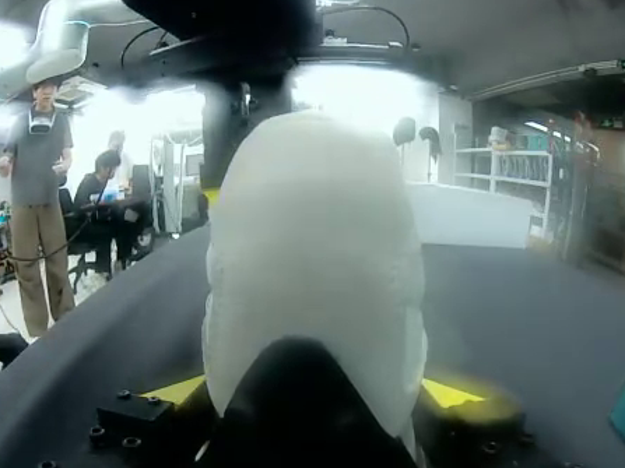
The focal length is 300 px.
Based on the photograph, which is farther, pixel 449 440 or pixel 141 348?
pixel 141 348

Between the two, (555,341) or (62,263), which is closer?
(555,341)

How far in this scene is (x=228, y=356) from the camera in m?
0.075

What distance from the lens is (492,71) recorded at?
3.400 metres

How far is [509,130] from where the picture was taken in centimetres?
370.3

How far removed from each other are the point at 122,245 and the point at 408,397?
241.4 cm

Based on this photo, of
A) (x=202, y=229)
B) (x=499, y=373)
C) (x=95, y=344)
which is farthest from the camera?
(x=202, y=229)

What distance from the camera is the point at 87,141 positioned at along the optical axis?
3.218 meters

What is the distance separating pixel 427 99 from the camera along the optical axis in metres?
4.420

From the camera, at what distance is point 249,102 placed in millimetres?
126

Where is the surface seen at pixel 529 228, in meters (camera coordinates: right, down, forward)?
(0.433, -0.028, 0.478)

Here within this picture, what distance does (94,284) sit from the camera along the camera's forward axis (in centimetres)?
202.1

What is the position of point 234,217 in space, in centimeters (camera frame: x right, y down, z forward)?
(-2.1, -0.5, 7.7)

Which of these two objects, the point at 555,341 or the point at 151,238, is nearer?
the point at 555,341

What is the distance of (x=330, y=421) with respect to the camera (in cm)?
6.1

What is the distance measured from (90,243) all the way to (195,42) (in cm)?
246.7

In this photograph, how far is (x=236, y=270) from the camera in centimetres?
7.6

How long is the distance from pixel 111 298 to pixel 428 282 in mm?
327

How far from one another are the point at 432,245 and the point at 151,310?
41.8 cm

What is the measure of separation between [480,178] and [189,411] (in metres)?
4.992

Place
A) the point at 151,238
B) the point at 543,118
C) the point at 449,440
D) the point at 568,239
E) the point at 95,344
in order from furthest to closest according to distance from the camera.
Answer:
1. the point at 543,118
2. the point at 568,239
3. the point at 151,238
4. the point at 95,344
5. the point at 449,440

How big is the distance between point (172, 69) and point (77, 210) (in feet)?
7.765

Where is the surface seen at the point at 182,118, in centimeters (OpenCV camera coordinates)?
(-88.1, -82.3, 178.5)
